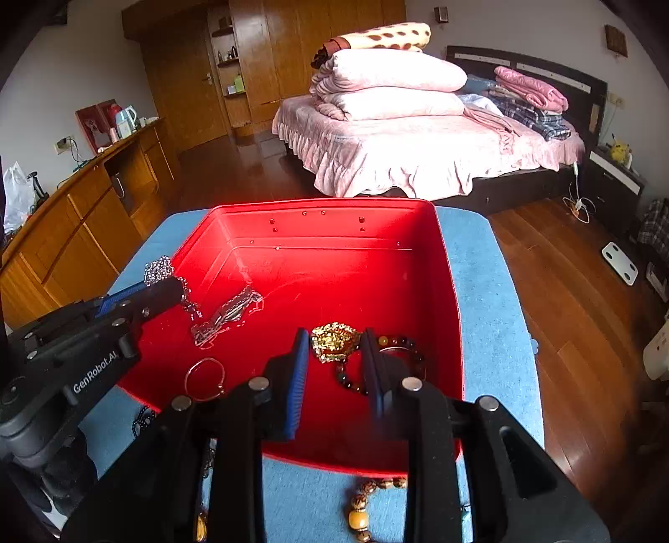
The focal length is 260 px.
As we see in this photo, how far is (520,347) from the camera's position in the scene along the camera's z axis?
0.18m

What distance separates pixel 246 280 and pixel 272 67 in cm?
324.0

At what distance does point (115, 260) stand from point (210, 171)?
5.323 feet

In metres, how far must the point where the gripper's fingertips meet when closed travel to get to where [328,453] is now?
0.10

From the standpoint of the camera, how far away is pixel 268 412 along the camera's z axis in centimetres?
7.0

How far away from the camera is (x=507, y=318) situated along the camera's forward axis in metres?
0.21

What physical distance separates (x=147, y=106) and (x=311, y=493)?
3.99 metres

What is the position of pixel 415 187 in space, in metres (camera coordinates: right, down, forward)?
(0.283, -0.304, 0.841)

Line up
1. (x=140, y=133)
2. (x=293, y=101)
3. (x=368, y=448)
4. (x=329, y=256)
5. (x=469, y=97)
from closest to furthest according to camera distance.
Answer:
(x=368, y=448) < (x=329, y=256) < (x=469, y=97) < (x=140, y=133) < (x=293, y=101)

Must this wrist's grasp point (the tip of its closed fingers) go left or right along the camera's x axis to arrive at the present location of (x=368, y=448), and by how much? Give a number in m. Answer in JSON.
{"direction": "right", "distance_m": 0.023}

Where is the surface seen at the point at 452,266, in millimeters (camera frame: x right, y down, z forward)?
(128, -8, 262)

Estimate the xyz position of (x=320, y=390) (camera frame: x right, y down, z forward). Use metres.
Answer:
(-0.011, 0.092, 0.188)

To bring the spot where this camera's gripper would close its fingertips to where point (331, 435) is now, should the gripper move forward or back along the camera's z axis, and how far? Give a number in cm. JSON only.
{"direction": "forward", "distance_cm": 3.2}

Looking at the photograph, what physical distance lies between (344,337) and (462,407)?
6.8 cm

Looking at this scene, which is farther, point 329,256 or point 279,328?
point 329,256

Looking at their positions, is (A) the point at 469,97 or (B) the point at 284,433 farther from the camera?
(A) the point at 469,97

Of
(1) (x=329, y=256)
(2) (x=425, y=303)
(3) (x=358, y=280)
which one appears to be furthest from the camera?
(1) (x=329, y=256)

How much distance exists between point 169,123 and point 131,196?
7.978 ft

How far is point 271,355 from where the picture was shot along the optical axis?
0.21 m

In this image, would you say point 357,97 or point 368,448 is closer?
point 368,448

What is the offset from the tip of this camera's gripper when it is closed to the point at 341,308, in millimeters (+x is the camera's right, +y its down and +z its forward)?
(5, -4, 113)

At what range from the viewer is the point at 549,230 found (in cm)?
103.1

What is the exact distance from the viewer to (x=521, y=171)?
3.201 ft

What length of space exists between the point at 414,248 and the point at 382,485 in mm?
231

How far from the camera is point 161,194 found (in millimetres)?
1383

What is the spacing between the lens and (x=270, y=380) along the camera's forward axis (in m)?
0.08

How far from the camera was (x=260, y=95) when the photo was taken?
2.48 metres
